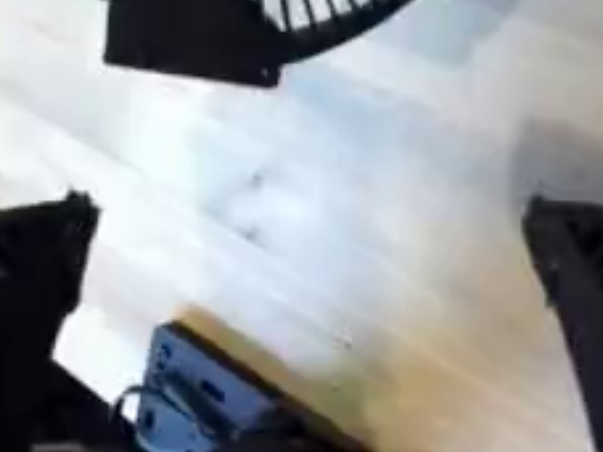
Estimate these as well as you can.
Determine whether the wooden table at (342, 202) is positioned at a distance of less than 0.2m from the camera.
no
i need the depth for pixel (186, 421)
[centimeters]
It's about 48.0cm away.
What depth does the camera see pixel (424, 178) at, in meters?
I'd say 0.388m.
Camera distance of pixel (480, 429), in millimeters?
It's roughly 393mm from the lens.
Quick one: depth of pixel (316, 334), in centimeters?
It's about 43.7cm away.
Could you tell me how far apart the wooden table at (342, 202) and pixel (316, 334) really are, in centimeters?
My estimate is 6.3cm.
